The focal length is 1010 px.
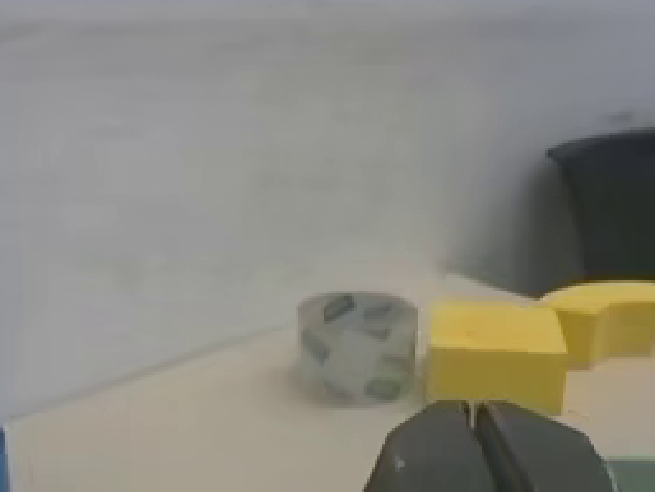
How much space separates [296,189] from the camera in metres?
0.79

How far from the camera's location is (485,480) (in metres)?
0.07

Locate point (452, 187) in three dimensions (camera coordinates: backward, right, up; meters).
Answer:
(-0.916, 0.113, 0.051)

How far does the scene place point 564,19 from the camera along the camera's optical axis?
97.9 centimetres

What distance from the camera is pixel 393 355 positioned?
68.2cm

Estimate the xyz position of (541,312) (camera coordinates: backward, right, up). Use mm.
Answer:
(-735, 158, -49)

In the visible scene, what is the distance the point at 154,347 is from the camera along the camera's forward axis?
0.72 metres

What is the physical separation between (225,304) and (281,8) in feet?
0.71

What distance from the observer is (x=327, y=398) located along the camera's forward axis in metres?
0.69

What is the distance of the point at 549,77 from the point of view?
982 mm

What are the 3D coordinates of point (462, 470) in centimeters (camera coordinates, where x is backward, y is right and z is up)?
(-7.6, 1.0, -1.7)

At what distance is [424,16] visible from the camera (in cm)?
85.2

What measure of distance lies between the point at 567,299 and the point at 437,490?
726 mm

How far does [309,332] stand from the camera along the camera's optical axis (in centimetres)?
69.4

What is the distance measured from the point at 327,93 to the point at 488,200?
9.27 inches
